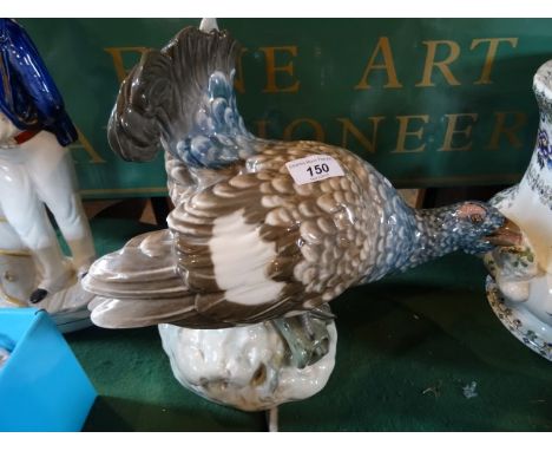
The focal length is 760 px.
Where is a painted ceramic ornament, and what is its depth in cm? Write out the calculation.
Position in the image: (253, 234)
Endpoints: (118, 96), (334, 351)
Apparent size = sqrt((334 - 118)^2 + (351 - 96)^2) = 334 px
True size ≈ 24.5 cm
Depth = focal length * true size / apparent size = 760 * 24.5 / 334 = 55.7 cm
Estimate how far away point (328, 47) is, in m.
0.73
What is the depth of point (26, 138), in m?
0.66
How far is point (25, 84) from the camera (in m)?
0.62
